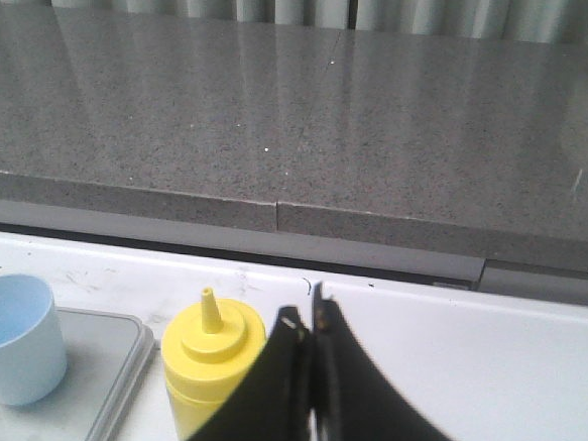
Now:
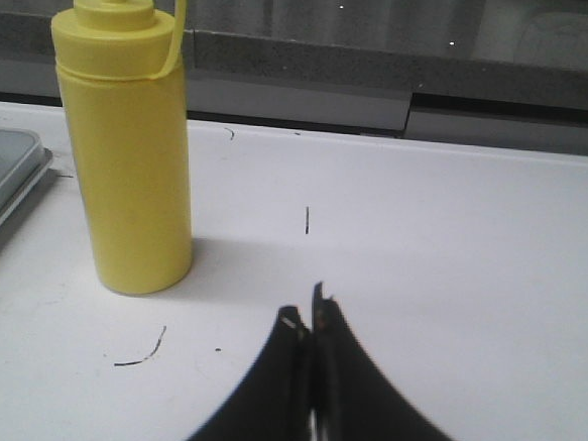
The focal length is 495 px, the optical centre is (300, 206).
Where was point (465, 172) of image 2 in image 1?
[540, 346]
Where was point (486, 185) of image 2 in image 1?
[561, 367]
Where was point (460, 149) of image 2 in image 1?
[536, 310]
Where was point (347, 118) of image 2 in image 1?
[420, 271]
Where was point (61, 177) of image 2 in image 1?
[158, 350]
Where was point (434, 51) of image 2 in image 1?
[510, 222]
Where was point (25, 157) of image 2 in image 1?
[134, 351]
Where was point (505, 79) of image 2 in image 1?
[586, 253]
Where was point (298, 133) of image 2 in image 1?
[371, 284]
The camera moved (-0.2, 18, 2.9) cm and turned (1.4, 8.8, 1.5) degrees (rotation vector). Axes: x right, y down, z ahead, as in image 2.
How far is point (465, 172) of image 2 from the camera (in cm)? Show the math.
Same point in image 1: (540, 346)
Lens distortion: small
Without the rotation = (540, 346) rotated by (-1.4, -8.8, -1.5) degrees = (457, 345)
Disparity in y = 345 - 172 = 173 px
Pixels from centre = 345 - 206 = 139 px
Depth = (focal length * move down - pixels from centre * move ahead) / disparity = (495 * 18 - 139 * 2.9) / 173 = (8910 - 403.1) / 173 = 8506.9 / 173 = 49.2 cm
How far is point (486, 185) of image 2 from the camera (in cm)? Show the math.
Same point in image 1: (561, 367)
Lens distortion: small
Without the rotation = (561, 367) rotated by (-1.4, -8.8, -1.5) degrees = (476, 364)
Disparity in y = 364 - 185 = 179 px
Pixels from centre = 364 - 206 = 158 px
Depth = (focal length * move down - pixels from centre * move ahead) / disparity = (495 * 18 - 158 * 2.9) / 179 = (8910 - 458.2) / 179 = 8451.8 / 179 = 47.2 cm
